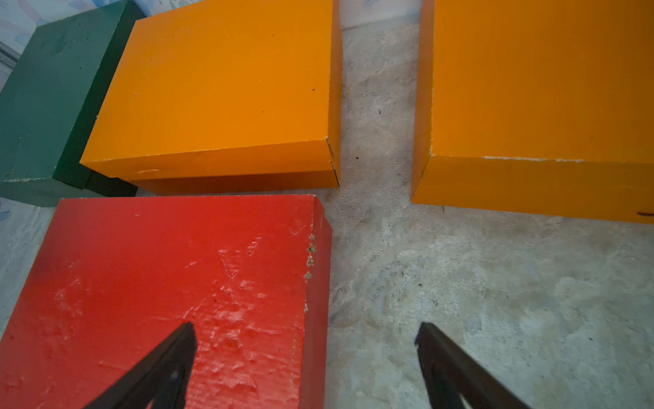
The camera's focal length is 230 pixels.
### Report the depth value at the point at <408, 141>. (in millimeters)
322 mm

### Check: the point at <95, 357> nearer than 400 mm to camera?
Yep

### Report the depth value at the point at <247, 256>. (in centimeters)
20.9 cm

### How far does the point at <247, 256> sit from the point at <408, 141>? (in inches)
10.2 in

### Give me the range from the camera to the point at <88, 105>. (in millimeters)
359 mm

